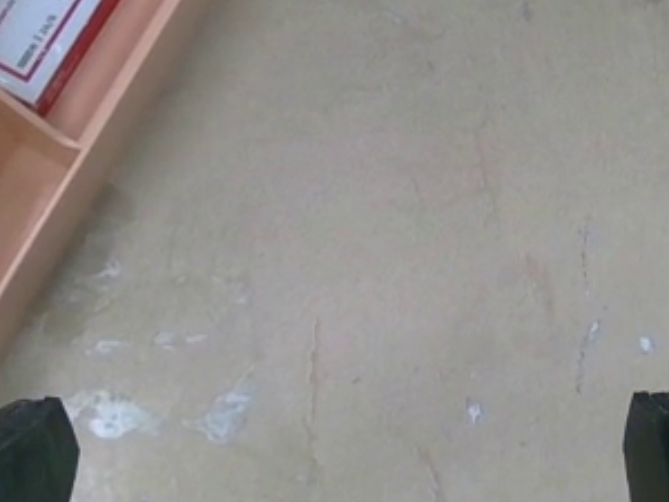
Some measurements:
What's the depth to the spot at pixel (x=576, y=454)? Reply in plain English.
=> Looks like 34.1 cm.
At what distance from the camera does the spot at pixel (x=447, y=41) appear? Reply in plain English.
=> 36.7 cm from the camera.
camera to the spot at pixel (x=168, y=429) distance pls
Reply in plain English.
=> Estimated at 32.8 cm.
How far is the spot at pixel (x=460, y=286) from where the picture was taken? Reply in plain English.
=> About 34.9 cm from the camera.
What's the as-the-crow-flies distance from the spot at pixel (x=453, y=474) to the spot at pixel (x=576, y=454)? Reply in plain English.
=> It's about 4.6 cm.
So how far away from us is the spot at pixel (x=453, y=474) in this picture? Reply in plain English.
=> 33.5 cm or so.
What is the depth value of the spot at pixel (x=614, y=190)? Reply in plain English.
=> Depth: 36.2 cm.
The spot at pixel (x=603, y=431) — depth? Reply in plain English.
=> About 34.4 cm from the camera.
